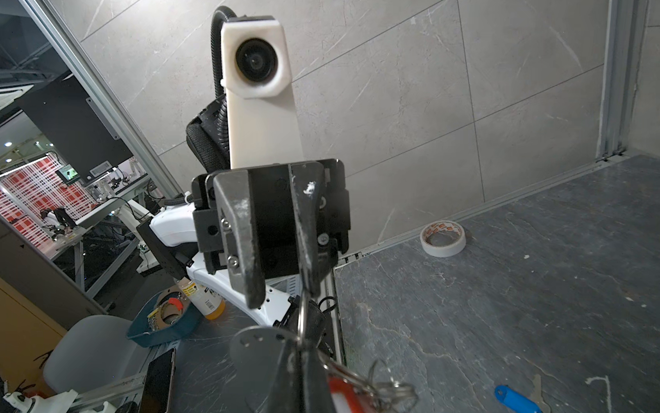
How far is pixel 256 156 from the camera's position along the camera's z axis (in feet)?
0.554

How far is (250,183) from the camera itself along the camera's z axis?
138mm

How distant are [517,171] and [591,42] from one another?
0.896 feet

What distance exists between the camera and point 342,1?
52.2 cm

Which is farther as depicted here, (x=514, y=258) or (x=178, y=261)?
(x=514, y=258)

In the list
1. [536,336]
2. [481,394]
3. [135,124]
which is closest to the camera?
[481,394]

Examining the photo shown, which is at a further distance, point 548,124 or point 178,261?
point 548,124

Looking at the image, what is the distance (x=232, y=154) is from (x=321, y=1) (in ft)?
1.631

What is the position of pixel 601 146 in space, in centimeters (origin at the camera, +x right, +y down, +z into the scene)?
(64.7, -13.6, 71.1)

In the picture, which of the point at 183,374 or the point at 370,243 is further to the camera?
the point at 370,243

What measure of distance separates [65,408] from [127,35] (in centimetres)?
88.4

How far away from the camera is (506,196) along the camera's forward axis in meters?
0.687

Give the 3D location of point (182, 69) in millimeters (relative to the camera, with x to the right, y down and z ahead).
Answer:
(-324, -282, 538)

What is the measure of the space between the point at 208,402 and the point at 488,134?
0.849 m

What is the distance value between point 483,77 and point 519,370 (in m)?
0.533

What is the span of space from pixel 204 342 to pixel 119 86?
0.618m

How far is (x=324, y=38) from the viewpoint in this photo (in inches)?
21.50

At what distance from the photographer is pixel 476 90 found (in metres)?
0.631

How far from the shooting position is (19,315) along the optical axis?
1594 millimetres

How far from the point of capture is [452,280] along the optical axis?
559 millimetres

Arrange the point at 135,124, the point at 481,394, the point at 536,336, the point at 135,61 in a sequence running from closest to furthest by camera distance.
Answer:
the point at 481,394 < the point at 536,336 < the point at 135,61 < the point at 135,124

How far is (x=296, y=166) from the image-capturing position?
150 mm

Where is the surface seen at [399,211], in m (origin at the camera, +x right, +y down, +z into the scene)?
(0.185, 0.013, 0.755)
